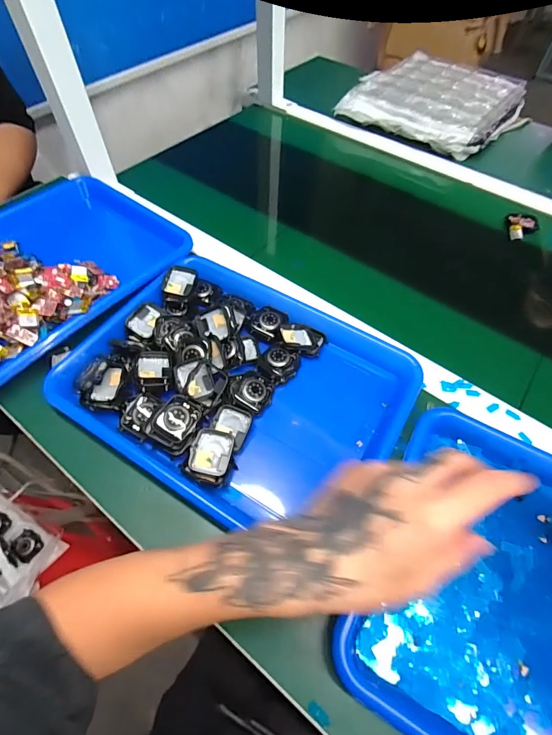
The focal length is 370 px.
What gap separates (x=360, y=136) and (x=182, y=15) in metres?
0.814

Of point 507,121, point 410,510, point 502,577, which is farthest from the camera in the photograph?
point 507,121

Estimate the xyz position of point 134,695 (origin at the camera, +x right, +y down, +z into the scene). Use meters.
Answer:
(-0.287, 0.664, 0.741)

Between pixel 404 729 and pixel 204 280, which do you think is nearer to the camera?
pixel 404 729

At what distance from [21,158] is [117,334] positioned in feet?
1.910

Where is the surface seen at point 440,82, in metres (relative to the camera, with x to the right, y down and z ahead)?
(0.328, -0.568, 0.730)

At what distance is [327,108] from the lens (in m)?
0.746

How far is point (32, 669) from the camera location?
0.718 ft

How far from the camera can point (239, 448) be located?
35.8cm

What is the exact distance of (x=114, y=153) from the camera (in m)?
1.179

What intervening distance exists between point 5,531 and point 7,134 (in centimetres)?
70.8

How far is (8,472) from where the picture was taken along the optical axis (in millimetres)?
1047

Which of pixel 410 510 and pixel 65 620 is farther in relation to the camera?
pixel 65 620

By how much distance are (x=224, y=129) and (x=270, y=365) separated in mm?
594

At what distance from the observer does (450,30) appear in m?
1.425

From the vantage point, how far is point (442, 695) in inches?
10.51

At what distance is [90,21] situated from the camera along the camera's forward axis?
0.918 meters

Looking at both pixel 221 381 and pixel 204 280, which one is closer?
pixel 221 381

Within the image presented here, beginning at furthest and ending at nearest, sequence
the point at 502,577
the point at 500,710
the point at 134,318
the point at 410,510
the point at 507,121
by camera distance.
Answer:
the point at 507,121 → the point at 134,318 → the point at 502,577 → the point at 500,710 → the point at 410,510

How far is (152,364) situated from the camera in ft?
1.279

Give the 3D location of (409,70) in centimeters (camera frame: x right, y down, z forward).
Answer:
(28.4, -63.2, 77.9)

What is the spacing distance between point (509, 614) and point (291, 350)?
30.0 cm

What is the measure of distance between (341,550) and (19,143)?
915 millimetres
